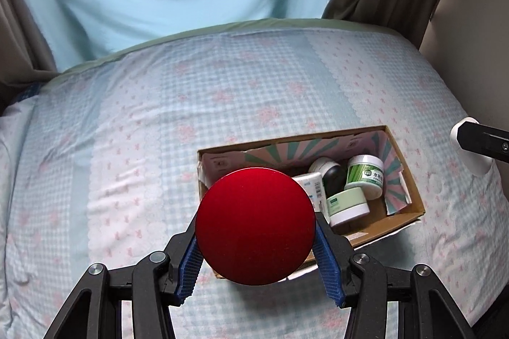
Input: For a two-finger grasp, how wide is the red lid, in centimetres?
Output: approx. 4.9 cm
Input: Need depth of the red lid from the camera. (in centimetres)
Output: approx. 8.5 cm
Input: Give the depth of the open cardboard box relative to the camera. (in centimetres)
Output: approx. 29.3 cm
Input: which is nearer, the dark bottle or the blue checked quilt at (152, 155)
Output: the dark bottle
